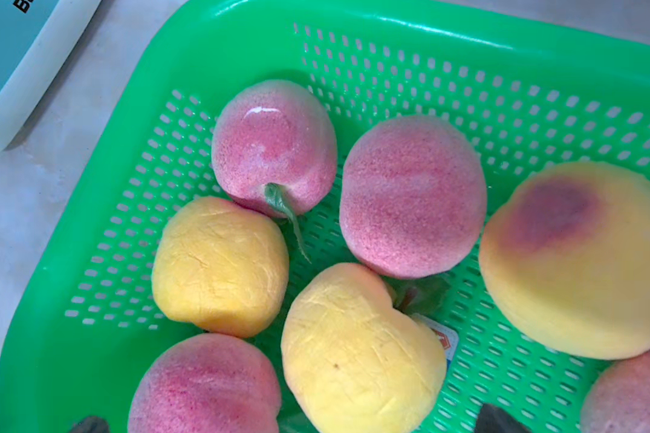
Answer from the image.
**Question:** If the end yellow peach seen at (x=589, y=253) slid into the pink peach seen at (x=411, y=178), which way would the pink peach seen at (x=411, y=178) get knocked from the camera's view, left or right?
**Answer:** left

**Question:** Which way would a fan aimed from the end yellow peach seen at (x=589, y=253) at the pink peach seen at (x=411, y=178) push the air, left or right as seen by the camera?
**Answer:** left

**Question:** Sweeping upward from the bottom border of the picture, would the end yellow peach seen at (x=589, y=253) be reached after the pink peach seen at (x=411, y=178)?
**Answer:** no

